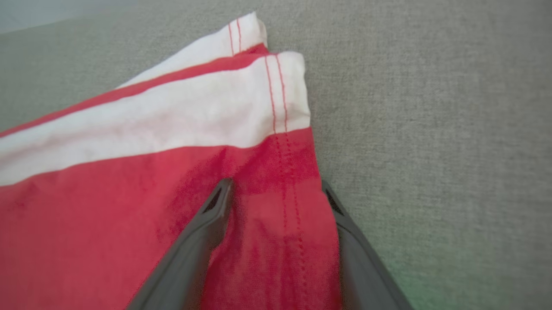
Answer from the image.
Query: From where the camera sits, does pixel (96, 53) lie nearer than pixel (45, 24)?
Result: Yep.
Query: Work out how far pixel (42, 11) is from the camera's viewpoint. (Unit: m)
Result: 0.222
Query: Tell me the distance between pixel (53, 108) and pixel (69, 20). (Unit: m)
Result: 0.107
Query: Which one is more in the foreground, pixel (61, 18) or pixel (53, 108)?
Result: pixel (53, 108)
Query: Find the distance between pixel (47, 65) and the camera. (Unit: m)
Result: 0.188
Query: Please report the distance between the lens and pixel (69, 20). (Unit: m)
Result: 0.197
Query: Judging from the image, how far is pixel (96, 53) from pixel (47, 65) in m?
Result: 0.073
